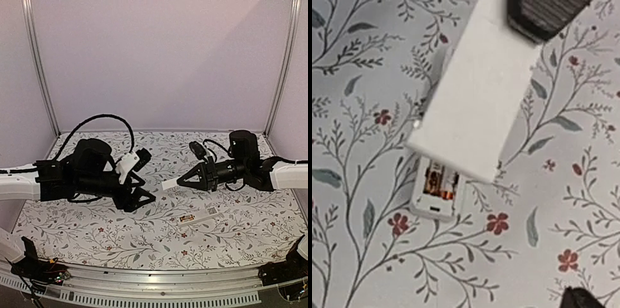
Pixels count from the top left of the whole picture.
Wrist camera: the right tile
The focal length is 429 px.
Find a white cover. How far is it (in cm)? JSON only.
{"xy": [477, 100], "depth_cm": 11.4}
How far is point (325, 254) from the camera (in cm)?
27.7
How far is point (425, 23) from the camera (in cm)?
40.5
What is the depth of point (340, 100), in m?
0.346
